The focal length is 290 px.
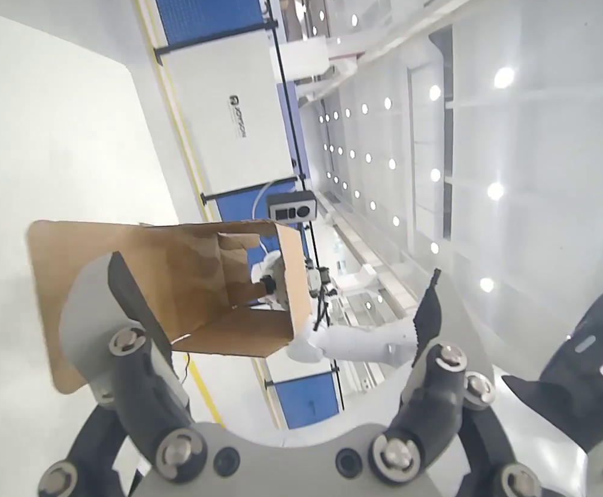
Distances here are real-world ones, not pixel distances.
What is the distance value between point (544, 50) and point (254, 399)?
19.087 feet

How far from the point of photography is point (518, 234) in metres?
4.434

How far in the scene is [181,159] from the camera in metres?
2.811

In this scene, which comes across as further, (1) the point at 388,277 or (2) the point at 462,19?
(1) the point at 388,277

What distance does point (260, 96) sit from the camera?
9.453 feet

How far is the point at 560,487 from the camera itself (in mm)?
330

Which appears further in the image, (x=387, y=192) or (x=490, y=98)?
(x=387, y=192)

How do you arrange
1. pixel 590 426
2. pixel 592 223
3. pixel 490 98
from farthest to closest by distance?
1. pixel 490 98
2. pixel 592 223
3. pixel 590 426

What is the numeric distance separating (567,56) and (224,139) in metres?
4.293

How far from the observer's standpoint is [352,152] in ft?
24.502

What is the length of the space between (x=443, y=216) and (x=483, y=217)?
946mm

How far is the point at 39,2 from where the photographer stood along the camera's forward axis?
1.152 meters

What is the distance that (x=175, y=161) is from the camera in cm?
262.7

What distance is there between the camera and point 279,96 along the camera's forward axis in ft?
9.626

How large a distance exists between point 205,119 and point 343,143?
5.258 meters

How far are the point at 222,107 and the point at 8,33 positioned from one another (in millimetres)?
2884

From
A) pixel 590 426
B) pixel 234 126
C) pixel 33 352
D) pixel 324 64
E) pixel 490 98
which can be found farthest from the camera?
pixel 324 64

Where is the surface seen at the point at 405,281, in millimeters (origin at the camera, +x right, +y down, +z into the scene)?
(2460, 799, 6860)

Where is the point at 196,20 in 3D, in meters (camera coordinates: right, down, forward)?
(-0.963, -2.112, 2.590)

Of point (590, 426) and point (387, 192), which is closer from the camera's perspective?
point (590, 426)

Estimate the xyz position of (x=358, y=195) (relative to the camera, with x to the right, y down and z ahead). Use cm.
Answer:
(153.9, -140.9, 782.2)

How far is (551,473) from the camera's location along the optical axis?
339 millimetres

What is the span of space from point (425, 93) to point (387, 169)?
1754 millimetres
